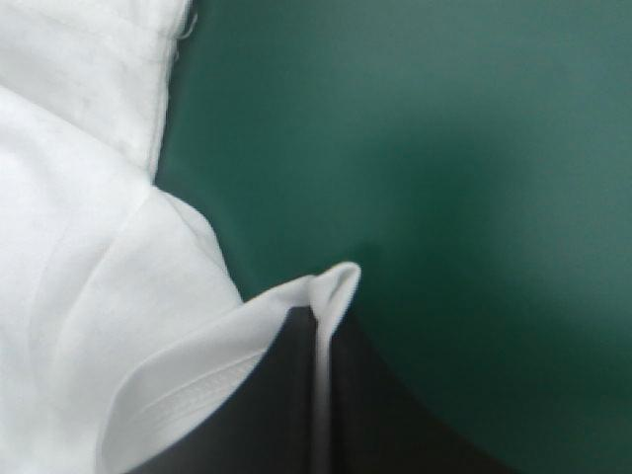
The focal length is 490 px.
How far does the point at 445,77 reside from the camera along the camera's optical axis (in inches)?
4.56

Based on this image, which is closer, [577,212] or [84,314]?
[577,212]

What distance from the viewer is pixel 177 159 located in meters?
0.136

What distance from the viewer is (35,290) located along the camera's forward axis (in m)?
0.142

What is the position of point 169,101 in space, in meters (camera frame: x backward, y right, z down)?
(-0.134, -0.040, -0.031)

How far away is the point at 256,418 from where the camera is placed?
7.3cm

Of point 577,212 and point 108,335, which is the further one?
point 108,335

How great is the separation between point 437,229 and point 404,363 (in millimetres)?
36

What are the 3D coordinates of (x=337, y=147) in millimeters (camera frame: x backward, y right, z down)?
(-125, 6, -17)

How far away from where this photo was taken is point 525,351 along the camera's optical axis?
11.9 centimetres

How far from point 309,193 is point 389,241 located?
2.4cm

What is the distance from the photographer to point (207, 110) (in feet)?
0.434

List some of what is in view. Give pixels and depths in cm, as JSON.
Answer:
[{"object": "T-shirt", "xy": [110, 297], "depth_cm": 13.7}]

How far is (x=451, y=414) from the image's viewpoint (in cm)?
12.5

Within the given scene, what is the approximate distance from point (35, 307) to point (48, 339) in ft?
0.033

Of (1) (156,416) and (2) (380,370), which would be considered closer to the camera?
(2) (380,370)

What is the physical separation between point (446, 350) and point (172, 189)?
85 millimetres

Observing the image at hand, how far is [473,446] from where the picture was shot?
6.6cm
